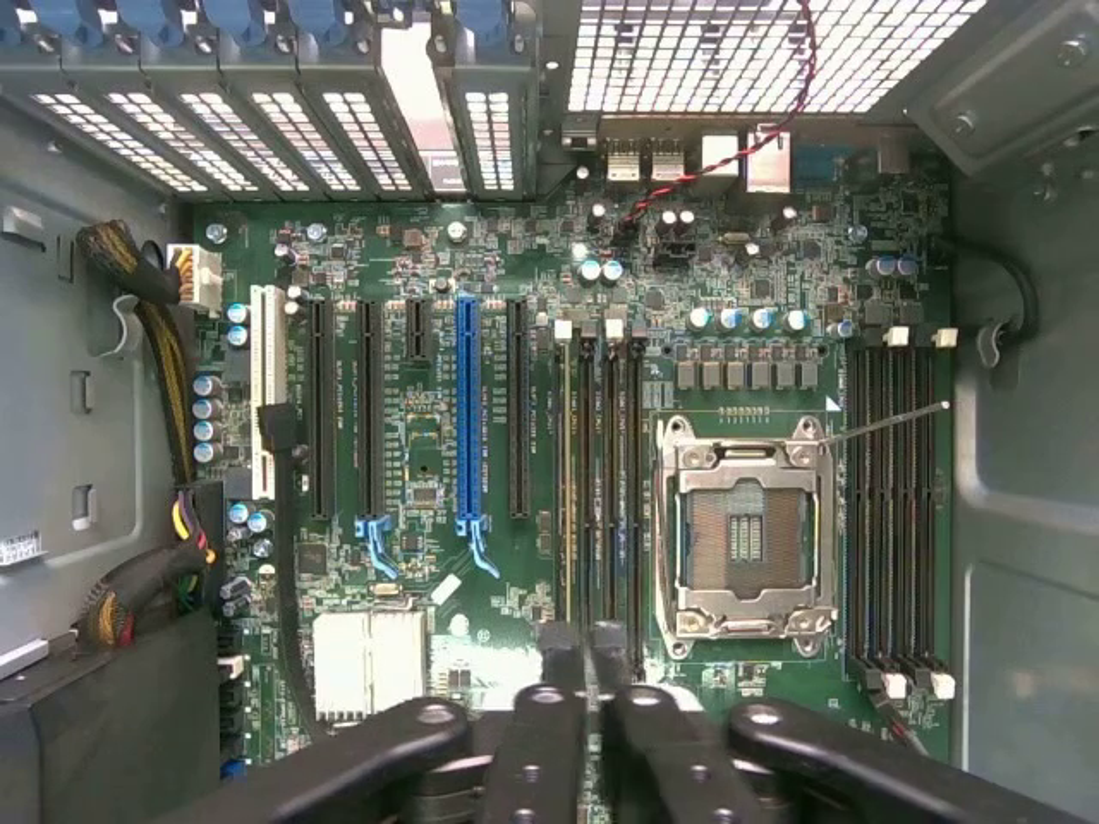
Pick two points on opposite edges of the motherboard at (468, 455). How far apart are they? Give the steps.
True size ≈ 31.7 cm
Endpoints: (196, 458), (950, 452)
Apparent size = sqrt((950 - 196)^2 + (458 - 452)^2) = 754 px
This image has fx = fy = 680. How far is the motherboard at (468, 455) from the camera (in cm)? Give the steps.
Distance from the camera = focal length * true size / apparent size = 680 * 31.7 / 754 = 28.6 cm
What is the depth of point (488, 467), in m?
0.285
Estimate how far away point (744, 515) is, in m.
0.285
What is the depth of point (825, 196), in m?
0.288
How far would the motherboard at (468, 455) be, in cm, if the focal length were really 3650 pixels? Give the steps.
Distance from the camera = focal length * true size / apparent size = 3650 * 31.7 / 754 = 153.5 cm
